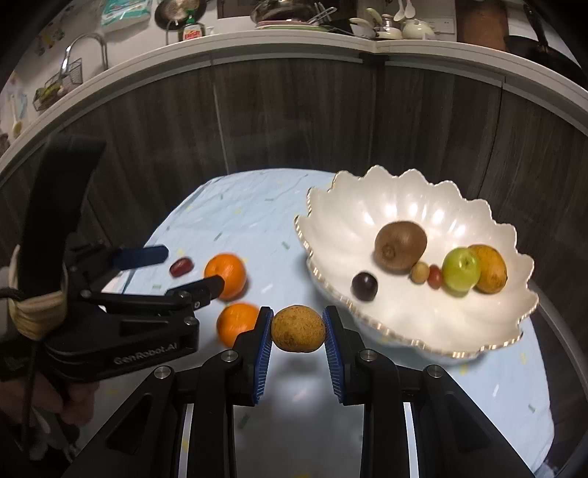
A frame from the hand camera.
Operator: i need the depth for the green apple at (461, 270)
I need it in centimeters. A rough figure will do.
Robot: 19 cm
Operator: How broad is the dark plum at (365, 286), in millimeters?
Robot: 26 mm
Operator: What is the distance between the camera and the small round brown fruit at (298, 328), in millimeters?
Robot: 99 mm
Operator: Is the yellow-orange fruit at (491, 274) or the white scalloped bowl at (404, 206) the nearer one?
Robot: the yellow-orange fruit
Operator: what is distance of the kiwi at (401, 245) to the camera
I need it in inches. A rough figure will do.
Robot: 8 in
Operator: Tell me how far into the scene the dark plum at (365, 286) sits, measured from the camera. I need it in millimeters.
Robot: 204 mm
